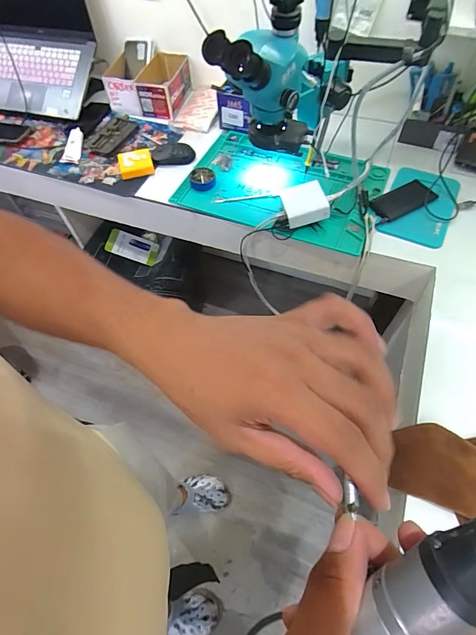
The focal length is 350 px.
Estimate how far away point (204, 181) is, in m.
0.838
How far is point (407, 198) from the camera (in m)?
0.770
